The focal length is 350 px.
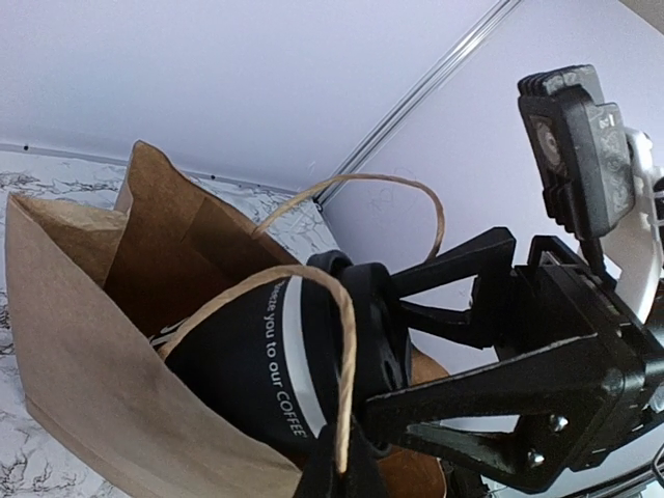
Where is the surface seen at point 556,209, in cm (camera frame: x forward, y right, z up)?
(10.4, 7.5, 1.6)

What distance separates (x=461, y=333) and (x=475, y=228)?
0.607 m

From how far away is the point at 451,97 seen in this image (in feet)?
2.515

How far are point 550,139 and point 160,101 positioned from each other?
63.1 centimetres

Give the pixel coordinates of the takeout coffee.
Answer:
(249, 363)

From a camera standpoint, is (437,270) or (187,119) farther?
(187,119)

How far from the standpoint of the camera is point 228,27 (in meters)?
0.481

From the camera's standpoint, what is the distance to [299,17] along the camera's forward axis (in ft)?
1.714

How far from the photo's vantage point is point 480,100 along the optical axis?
0.719 meters

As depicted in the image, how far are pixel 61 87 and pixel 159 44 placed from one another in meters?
0.178

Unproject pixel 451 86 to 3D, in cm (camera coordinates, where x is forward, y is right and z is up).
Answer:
(76.5, 28.0, 41.6)

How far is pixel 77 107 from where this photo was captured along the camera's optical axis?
441mm

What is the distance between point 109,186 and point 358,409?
0.588 metres

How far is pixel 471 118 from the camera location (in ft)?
2.410

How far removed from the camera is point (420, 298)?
79.9 centimetres

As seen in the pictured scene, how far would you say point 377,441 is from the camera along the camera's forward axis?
106 millimetres

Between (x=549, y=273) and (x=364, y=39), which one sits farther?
(x=364, y=39)
